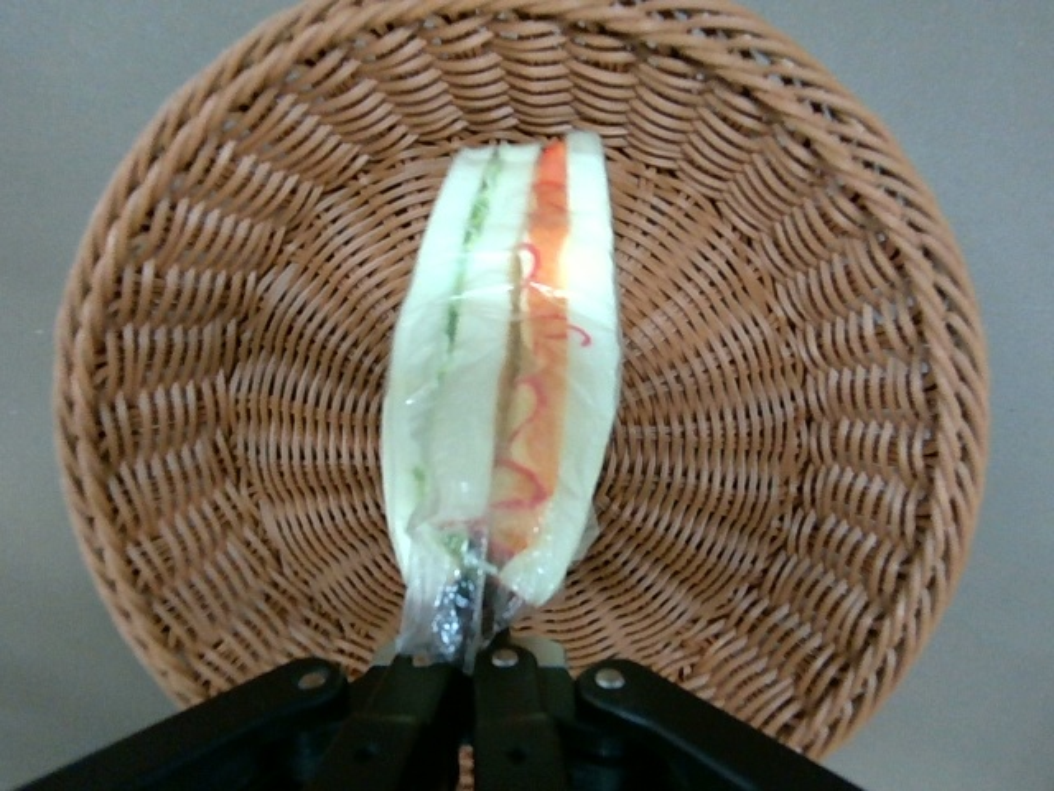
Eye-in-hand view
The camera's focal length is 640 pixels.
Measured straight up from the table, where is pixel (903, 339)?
It's 0.050m up.

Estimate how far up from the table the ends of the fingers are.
The drop is 0.099m.

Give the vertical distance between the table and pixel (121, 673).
It's 0.000m up.

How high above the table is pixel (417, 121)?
It's 0.023m up.

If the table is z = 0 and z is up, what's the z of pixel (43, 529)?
It's 0.000m up.

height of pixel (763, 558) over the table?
Its height is 0.016m.

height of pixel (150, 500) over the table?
It's 0.041m up.

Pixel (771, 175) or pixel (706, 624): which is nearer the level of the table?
It's pixel (706, 624).

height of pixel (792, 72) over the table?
It's 0.059m up.

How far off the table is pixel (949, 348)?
It's 0.062m up.

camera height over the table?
It's 0.247m up.

